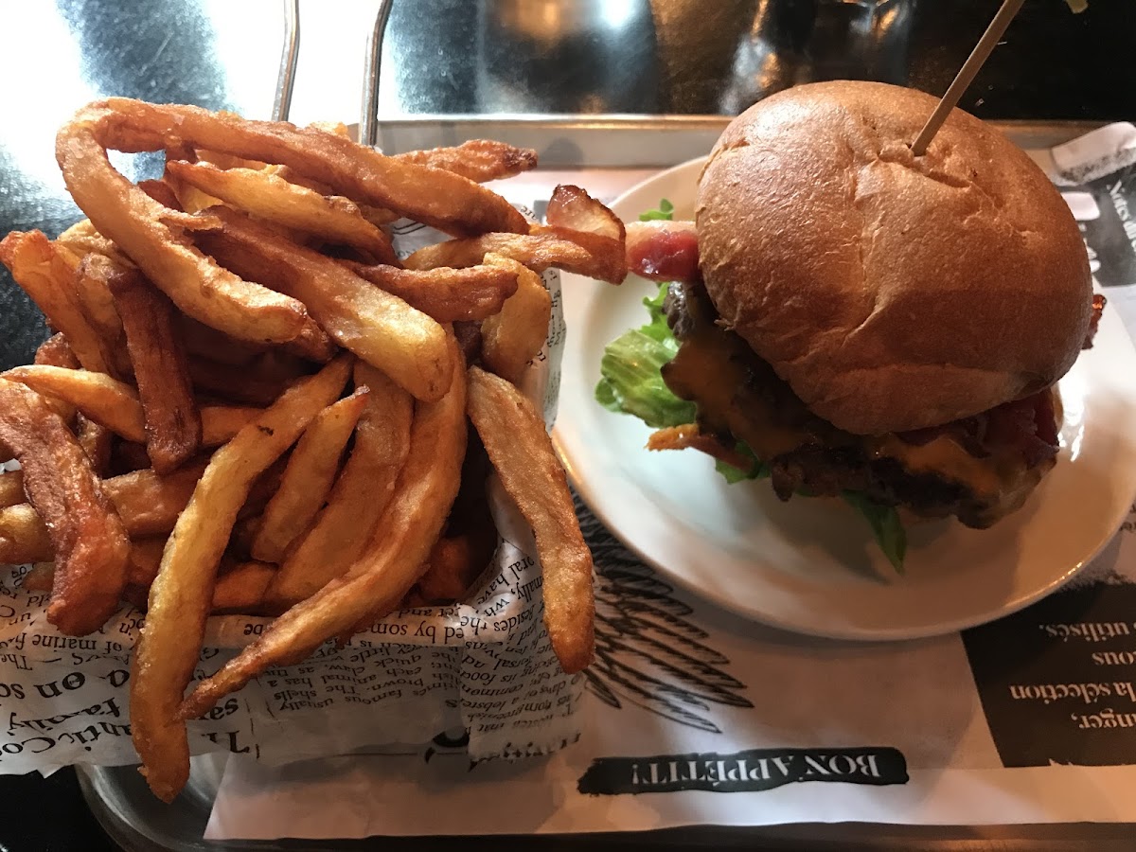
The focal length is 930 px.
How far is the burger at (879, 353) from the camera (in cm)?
25.6
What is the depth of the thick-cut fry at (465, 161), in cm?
21.5
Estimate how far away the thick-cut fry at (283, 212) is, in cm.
18.1
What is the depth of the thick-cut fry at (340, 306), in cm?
17.7
